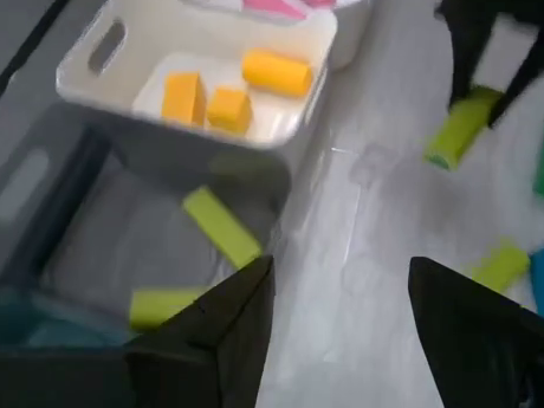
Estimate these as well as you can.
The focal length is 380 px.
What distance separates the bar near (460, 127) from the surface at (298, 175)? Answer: Around 0.137 m
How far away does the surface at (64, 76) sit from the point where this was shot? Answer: Around 0.303 m
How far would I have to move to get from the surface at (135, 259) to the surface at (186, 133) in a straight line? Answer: Around 0.120 m
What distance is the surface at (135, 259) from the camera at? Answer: Around 0.320 m
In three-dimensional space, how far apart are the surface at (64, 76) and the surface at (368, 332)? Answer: Around 0.301 m
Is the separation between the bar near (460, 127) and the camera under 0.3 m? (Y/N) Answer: Y
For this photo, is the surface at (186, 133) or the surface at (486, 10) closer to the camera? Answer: The surface at (486, 10)
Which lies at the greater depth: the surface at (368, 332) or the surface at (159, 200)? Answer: The surface at (159, 200)
